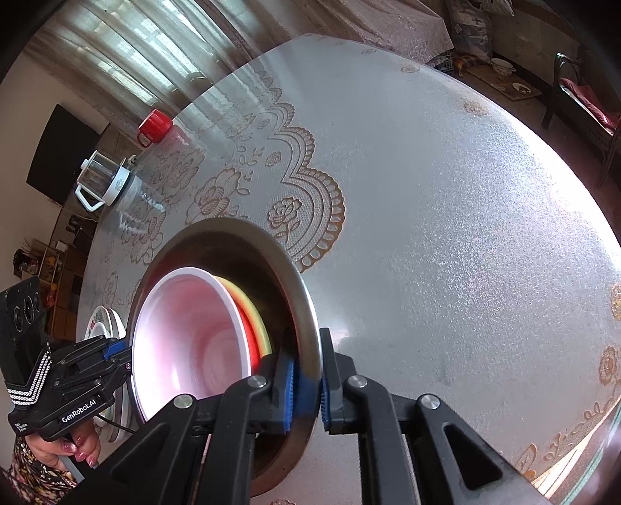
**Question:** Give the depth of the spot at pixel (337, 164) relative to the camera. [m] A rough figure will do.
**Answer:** 0.19 m

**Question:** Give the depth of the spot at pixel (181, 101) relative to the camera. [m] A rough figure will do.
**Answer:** 1.26 m

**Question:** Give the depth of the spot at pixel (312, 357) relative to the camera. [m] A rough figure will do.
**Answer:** 0.09 m

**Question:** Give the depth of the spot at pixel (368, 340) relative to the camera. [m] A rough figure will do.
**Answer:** 0.13 m

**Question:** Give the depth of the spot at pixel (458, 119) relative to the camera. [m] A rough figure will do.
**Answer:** 0.15 m

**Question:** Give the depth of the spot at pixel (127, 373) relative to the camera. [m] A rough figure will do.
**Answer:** 0.13 m

